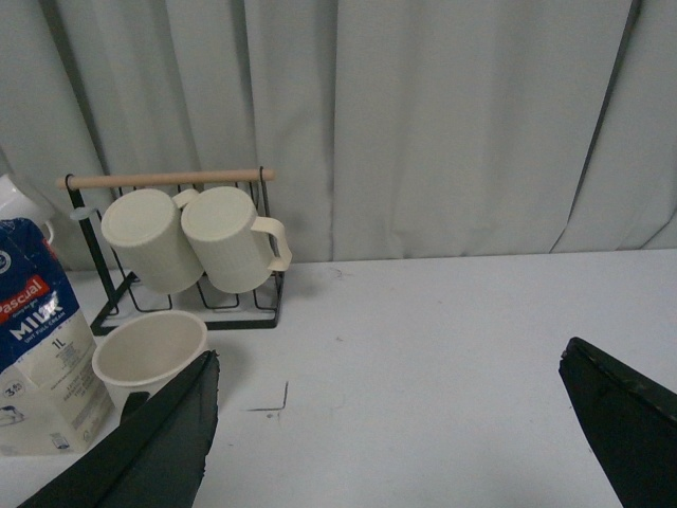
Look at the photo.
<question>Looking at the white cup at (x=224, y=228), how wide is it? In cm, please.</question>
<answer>About 8.1 cm across.</answer>
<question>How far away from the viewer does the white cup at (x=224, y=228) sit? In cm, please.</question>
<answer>It's about 41.5 cm away.</answer>
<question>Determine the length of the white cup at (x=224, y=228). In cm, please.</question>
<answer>around 11.8 cm</answer>
